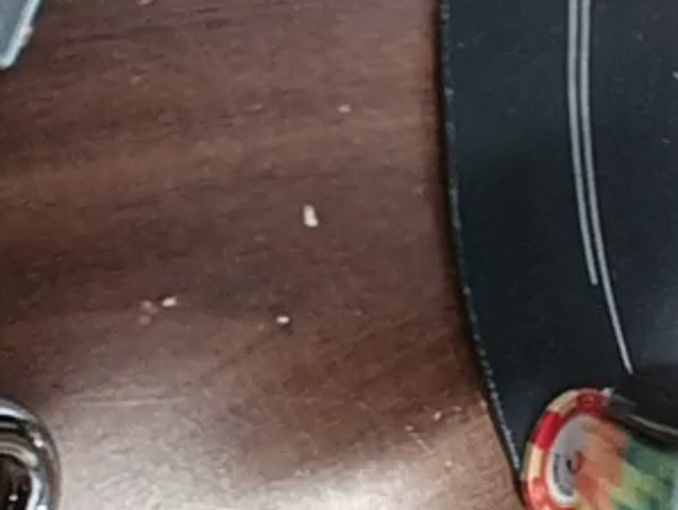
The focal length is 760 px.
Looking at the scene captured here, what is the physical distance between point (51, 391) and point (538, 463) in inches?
4.82

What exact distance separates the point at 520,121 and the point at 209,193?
0.272 feet

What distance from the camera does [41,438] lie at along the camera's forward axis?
0.117 m

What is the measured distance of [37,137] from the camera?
125 millimetres

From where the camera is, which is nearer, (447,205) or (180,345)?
(180,345)

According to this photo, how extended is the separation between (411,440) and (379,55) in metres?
0.087

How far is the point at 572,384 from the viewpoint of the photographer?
199 millimetres

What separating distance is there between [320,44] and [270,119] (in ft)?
0.065

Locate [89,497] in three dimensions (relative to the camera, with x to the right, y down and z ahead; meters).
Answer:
(-0.047, 0.045, 0.133)

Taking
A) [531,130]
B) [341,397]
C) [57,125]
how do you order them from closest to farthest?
[57,125]
[341,397]
[531,130]

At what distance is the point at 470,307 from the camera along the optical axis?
0.583 ft

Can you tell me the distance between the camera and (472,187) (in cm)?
17.7

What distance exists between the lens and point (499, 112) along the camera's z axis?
0.180 metres

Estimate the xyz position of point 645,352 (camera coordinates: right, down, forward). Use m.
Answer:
(0.092, 0.031, 0.217)

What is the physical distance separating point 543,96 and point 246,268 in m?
0.091

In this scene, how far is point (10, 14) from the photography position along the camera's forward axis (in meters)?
0.095

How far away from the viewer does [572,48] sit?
193 millimetres

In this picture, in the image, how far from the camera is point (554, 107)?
190 millimetres

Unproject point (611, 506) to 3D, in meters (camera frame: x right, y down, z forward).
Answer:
(0.066, 0.065, 0.177)

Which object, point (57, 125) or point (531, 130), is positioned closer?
point (57, 125)

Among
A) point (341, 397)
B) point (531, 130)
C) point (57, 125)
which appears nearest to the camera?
point (57, 125)

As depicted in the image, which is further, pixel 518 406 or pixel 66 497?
pixel 518 406

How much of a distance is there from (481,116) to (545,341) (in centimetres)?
6.1
